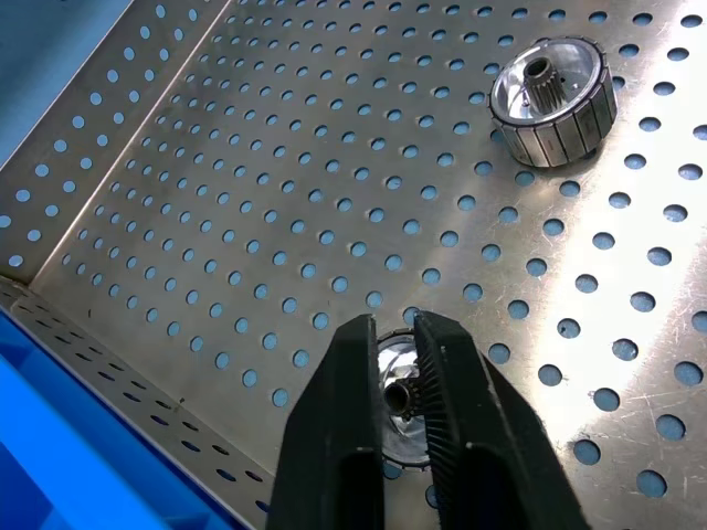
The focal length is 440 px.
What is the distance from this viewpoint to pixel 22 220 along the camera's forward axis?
0.726 ft

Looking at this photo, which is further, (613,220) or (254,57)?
(254,57)

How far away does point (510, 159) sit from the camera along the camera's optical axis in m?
0.162

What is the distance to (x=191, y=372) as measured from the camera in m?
0.178

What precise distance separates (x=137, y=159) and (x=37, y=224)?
0.062m

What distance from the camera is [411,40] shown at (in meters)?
0.202

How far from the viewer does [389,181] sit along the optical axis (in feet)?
0.592

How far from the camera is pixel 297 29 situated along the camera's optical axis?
0.235 metres

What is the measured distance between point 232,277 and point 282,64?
12.0cm

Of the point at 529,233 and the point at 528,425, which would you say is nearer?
the point at 528,425

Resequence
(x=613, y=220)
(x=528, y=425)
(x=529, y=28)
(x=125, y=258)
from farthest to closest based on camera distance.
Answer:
(x=125, y=258), (x=529, y=28), (x=613, y=220), (x=528, y=425)

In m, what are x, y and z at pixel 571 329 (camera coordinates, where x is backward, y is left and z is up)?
(-0.135, -0.068, -0.019)

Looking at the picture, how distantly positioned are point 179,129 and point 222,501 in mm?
200

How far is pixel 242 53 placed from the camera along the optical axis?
0.804ft

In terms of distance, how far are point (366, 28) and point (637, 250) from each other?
163mm

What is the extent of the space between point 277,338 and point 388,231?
2.36 inches

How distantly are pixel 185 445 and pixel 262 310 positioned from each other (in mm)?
59

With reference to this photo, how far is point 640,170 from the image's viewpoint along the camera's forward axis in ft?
0.472

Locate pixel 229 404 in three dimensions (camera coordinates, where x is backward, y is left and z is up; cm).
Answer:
(-16.7, 4.8, -5.2)

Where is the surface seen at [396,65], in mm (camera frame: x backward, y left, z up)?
(-200, -19, 94)

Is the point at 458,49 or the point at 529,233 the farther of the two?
the point at 458,49

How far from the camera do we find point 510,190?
0.518ft

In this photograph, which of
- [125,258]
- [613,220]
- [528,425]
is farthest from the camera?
[125,258]
